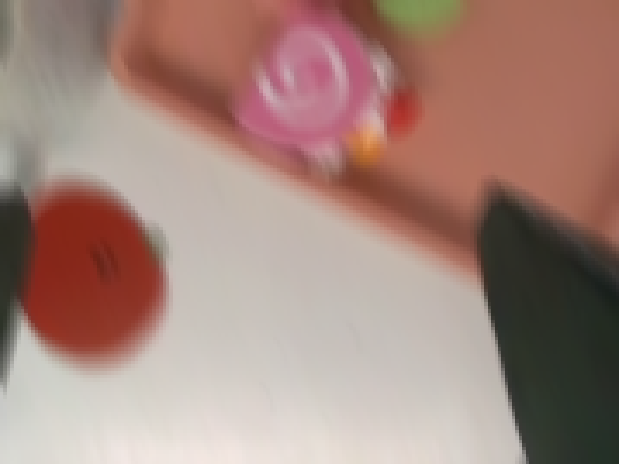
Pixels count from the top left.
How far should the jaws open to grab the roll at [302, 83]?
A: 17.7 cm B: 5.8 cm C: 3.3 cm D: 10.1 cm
B
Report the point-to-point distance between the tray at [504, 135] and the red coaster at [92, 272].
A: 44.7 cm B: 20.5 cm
B
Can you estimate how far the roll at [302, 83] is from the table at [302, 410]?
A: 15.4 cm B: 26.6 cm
A
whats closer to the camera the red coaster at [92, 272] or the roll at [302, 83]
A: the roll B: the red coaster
A
